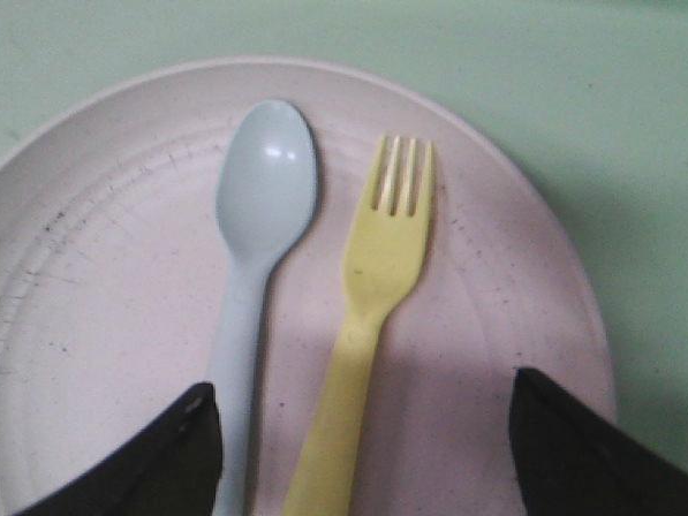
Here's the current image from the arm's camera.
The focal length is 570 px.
Question: To get to the plate at (111, 288), must the spoon at (259, 196) move right or left in the picture?
Answer: left

Question: Picture-wise, is the plate at (111, 288) up or down from the spoon at (259, 196)?
Answer: down

Question: The plate at (111, 288) is where the fork at (380, 266) has to end up. Which way does it move, left or right?
Answer: left

Question: Will moving the gripper forward by 0.2 m overshoot the fork at (380, 266) at the fingertips? Reply YES or NO.
Answer: YES

